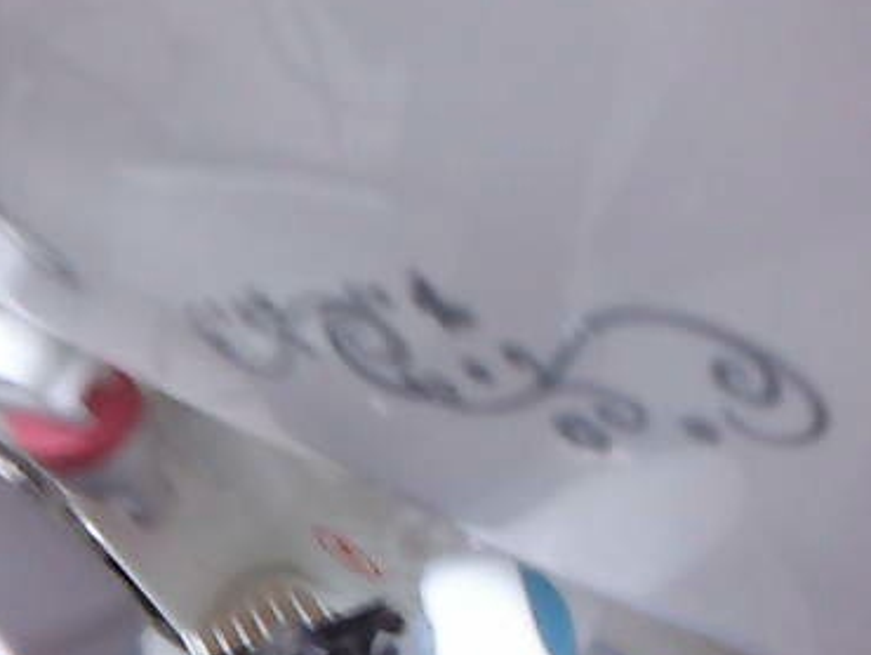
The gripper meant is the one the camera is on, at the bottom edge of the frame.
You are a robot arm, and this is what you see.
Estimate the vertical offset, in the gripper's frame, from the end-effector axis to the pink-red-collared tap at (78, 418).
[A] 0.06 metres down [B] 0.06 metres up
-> A
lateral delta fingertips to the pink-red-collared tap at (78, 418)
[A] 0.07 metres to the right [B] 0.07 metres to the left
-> B
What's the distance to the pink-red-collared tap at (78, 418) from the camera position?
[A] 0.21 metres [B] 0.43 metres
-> A
